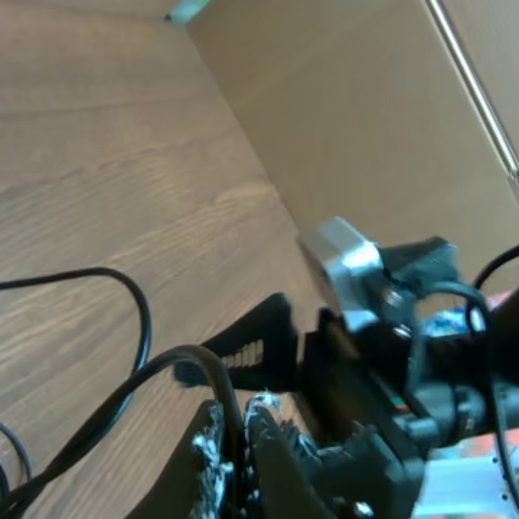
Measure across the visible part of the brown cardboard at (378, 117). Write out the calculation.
Physical span ≈ 41.9 cm
Edges: (271, 178), (458, 73)
Span in the image = √((458 - 271)² + (178 - 73)²) = 214 px
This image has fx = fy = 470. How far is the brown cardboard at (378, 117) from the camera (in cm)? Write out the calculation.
Depth = focal length · physical span / span in the image = 470 · 41.9 / 214 = 92.0 cm
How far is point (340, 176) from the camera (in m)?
1.00
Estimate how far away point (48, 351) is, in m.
0.49
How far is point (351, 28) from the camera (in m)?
0.89
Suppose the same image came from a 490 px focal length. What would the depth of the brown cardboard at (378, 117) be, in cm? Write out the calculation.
Depth = focal length · physical span / span in the image = 490 · 41.9 / 214 = 95.9 cm
